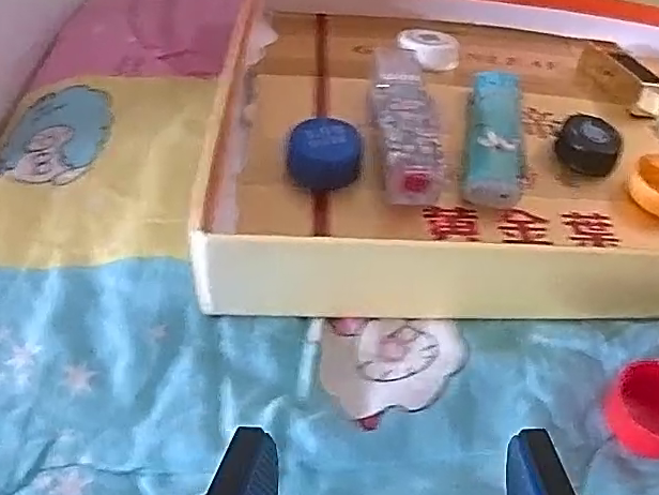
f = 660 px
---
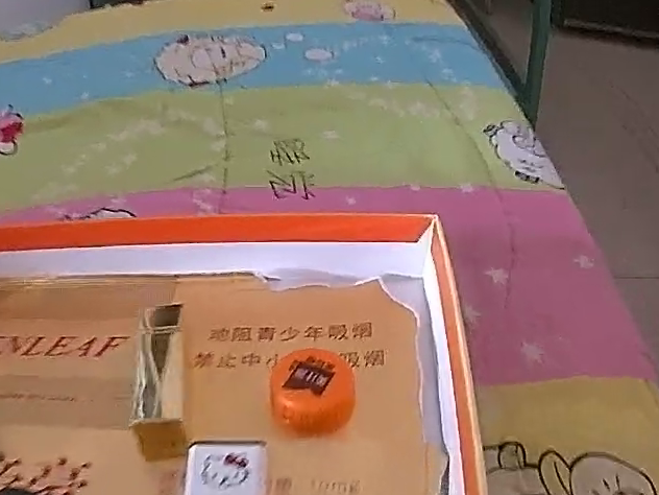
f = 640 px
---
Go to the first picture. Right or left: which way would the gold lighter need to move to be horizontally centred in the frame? left
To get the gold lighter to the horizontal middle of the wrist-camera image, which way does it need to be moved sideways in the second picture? right
